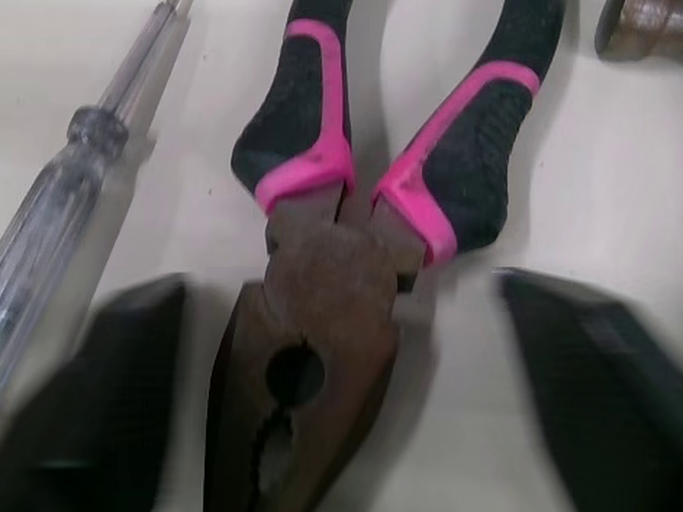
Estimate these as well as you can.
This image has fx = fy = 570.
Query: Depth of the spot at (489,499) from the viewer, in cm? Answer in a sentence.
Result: From where the picture was taken, the spot at (489,499) is about 8.8 cm away.
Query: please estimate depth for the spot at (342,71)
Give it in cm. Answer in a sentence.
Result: In this image, the depth of the spot at (342,71) is roughly 10.8 cm.
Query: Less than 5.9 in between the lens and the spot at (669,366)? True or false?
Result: true
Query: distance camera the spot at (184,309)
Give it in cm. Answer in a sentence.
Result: The depth of the spot at (184,309) is 10.0 cm.
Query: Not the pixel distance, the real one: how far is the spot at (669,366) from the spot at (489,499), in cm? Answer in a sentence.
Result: distance from the spot at (669,366) to the spot at (489,499) is roughly 3.4 cm
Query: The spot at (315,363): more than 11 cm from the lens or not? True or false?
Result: false
